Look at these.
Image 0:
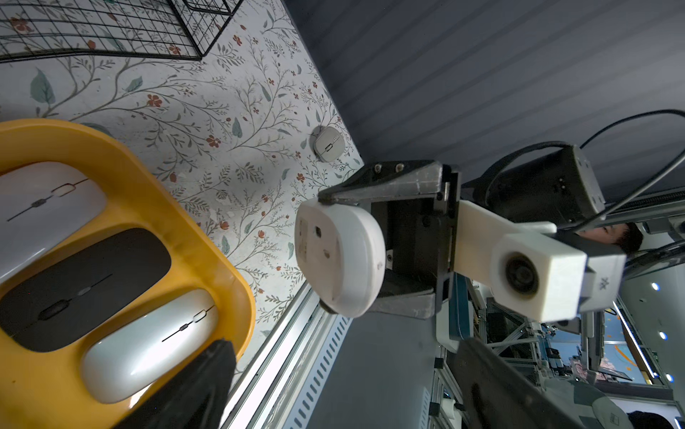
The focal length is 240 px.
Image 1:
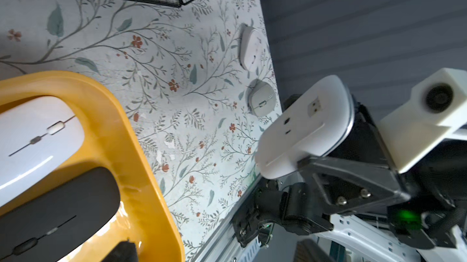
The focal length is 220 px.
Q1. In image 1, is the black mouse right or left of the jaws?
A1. left

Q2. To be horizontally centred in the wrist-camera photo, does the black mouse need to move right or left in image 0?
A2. right

